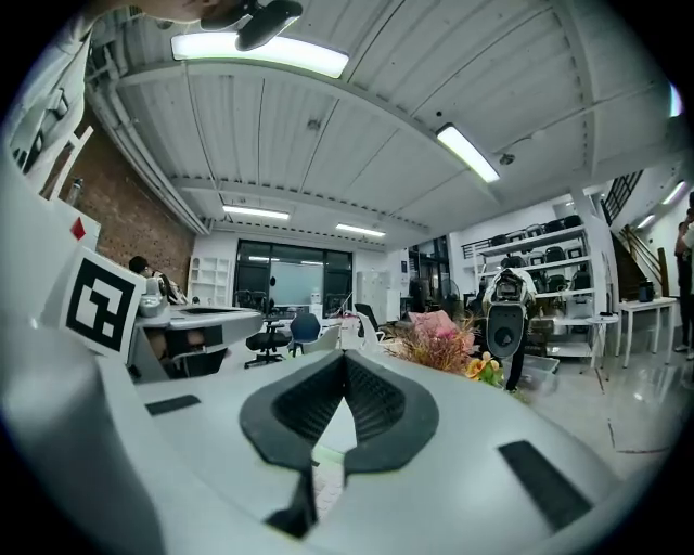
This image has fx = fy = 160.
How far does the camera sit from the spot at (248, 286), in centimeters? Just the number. 379.4
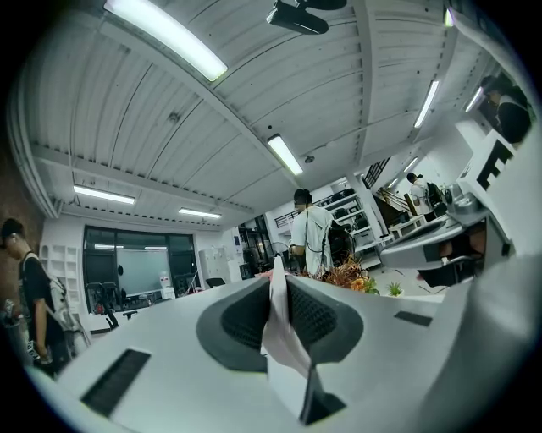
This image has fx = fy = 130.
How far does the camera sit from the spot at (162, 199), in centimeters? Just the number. 235.7
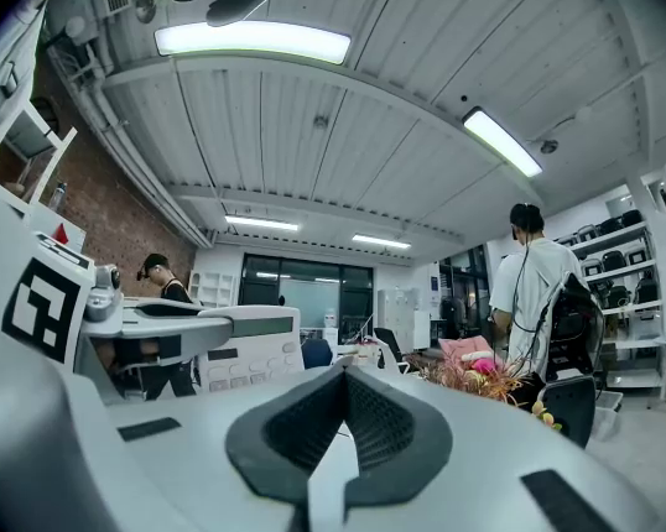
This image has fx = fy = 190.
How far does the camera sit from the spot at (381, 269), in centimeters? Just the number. 459.6
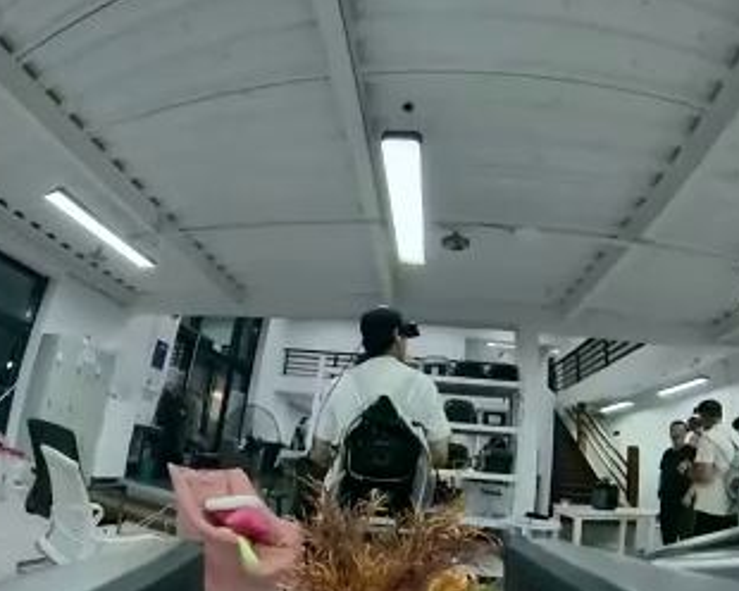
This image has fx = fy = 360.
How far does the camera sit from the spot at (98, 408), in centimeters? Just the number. 333.0
